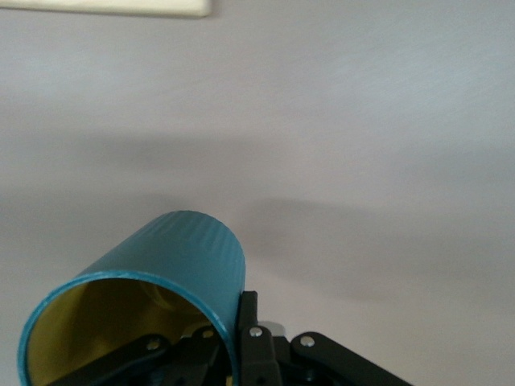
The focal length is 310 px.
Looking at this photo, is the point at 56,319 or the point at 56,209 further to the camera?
the point at 56,209

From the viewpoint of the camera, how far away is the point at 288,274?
0.969 ft

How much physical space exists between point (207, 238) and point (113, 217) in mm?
179

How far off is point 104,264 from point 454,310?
311mm

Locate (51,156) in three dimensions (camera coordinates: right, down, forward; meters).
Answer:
(-0.190, -0.035, 0.282)

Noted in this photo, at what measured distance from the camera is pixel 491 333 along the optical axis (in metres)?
0.29

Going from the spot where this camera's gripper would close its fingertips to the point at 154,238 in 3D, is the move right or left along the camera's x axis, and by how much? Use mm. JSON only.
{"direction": "left", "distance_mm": 36}

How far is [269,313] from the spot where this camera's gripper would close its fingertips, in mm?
154

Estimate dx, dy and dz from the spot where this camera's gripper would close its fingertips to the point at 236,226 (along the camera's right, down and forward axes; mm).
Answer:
(-11, -30, 124)

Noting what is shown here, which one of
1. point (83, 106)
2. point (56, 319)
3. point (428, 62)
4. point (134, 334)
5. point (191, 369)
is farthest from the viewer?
point (83, 106)

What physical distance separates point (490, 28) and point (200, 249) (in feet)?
0.89

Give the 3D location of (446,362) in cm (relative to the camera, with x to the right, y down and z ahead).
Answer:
(18.5, 16.7, 30.5)

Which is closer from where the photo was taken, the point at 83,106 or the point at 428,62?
the point at 428,62

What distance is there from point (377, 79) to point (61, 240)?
0.33m

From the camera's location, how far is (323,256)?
0.946 feet

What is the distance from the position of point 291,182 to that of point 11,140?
0.26m

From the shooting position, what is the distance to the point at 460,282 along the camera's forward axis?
0.933 ft

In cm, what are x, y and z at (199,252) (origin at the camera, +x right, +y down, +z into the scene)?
(-2.7, 2.6, 13.9)

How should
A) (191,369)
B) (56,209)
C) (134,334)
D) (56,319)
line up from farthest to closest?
(56,209), (134,334), (56,319), (191,369)

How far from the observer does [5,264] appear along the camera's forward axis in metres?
0.31

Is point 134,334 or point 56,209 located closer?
point 134,334

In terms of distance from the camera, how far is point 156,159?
278 millimetres

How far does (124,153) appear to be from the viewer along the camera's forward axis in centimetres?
27.9

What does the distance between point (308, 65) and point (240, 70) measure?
0.06 meters

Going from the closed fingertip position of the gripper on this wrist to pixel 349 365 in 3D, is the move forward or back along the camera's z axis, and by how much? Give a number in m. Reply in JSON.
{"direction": "back", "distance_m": 0.068}

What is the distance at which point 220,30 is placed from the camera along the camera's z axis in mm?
250

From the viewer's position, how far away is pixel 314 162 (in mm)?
269
